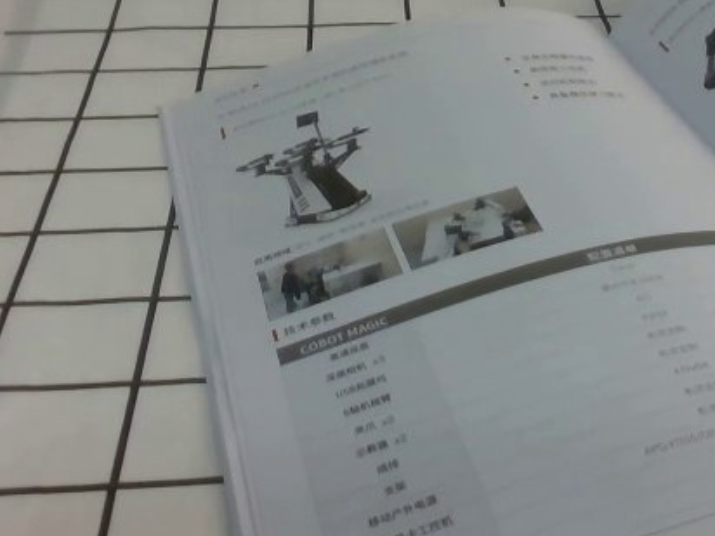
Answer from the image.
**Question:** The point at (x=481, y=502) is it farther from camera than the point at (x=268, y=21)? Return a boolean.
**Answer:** False

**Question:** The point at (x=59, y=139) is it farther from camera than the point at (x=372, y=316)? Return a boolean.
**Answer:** True

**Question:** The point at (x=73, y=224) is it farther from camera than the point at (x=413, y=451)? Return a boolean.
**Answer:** True

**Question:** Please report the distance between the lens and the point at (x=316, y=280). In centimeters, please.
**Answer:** It's 37.1 cm away.

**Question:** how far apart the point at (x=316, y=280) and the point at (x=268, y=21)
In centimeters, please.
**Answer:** ~20.8 cm

